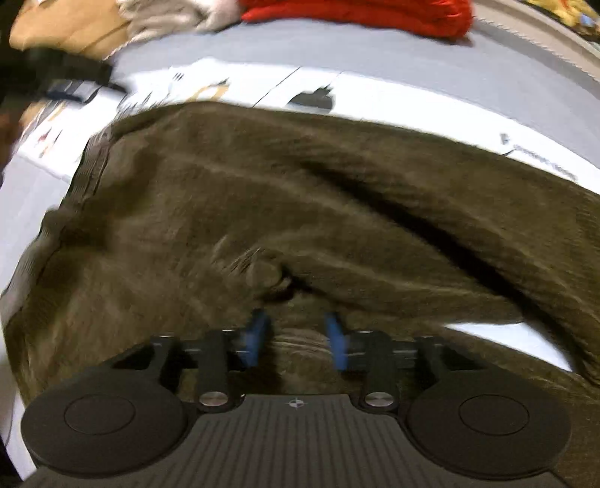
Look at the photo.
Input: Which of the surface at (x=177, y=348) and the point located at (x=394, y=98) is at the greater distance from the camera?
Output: The point located at (x=394, y=98).
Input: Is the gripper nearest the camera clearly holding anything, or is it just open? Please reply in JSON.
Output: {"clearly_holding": null, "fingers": "apart", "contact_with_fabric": "unclear"}
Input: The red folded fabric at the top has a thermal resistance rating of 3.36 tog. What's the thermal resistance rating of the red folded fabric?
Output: The red folded fabric is rated at 3.36 tog.
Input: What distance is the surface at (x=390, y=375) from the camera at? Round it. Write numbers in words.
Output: Seven centimetres.
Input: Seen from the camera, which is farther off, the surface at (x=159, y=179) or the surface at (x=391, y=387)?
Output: The surface at (x=159, y=179).
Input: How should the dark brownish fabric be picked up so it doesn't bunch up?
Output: Pinch an edge and lift gently
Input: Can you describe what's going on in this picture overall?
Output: A gripper with two blue-tipped fingers is over a dark olive-brown piece of fabric spread on a surface. Beneath the fabric is something white with printed markings, lying on a grey surface. More folded fabric, including a bright red piece, sits along the top edge, and part of another dark device shows at the left.
